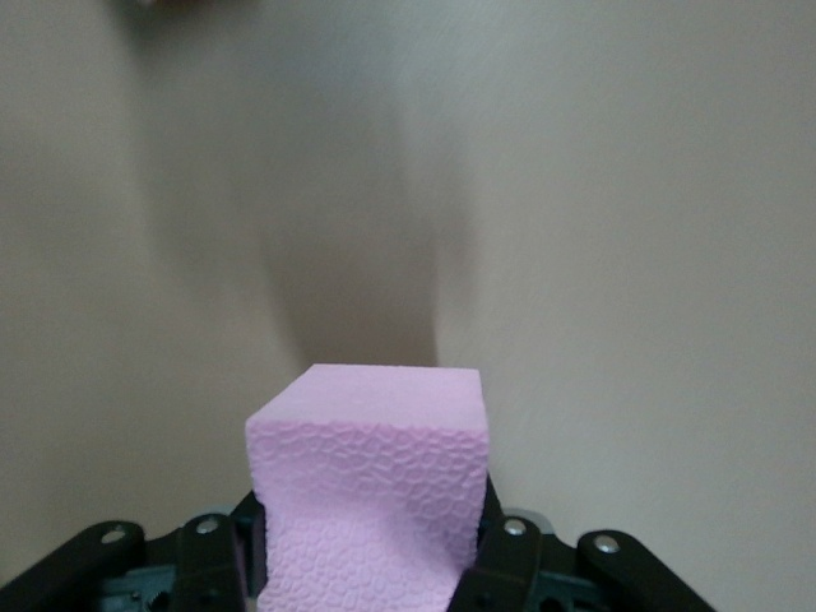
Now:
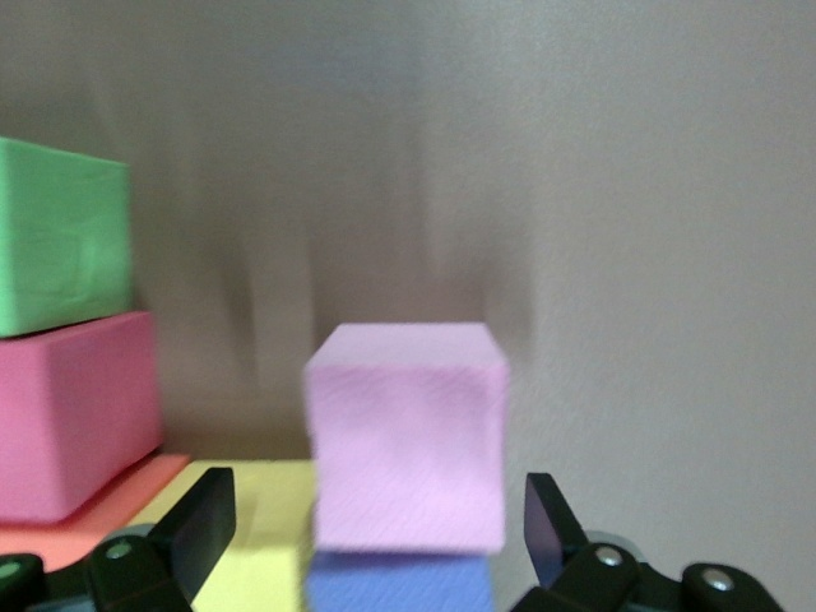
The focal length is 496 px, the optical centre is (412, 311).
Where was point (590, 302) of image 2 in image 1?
out of view
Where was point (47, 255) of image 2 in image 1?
out of view
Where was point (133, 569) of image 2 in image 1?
on the gripper
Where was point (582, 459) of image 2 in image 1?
out of view
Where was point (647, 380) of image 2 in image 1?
out of view
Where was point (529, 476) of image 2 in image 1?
on the gripper
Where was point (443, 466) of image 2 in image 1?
out of view
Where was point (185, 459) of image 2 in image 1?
out of view
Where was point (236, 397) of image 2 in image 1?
out of view
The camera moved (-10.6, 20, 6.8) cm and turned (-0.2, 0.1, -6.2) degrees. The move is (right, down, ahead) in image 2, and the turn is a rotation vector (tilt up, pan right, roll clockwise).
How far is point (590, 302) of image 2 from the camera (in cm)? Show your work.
Same point in image 1: out of view, so can't triangulate
Depth ≈ 19.8 cm
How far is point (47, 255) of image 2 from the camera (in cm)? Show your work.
Same point in image 1: out of view, so can't triangulate
Depth ≈ 16.1 cm
